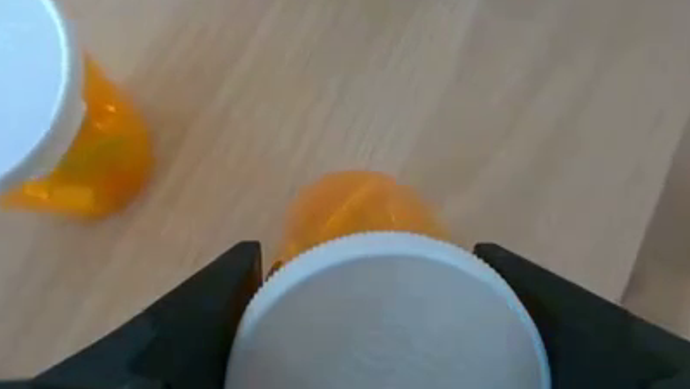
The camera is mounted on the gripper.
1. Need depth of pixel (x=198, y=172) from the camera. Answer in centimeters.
~18.7 centimeters
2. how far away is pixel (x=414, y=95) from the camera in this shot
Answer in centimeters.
~19.2 centimeters
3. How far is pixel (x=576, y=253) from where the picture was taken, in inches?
~7.1 inches
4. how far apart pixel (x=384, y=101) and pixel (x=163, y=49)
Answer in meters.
~0.081 meters
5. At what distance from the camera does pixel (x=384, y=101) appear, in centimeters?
~19.1 centimeters
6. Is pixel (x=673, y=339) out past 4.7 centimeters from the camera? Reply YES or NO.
YES
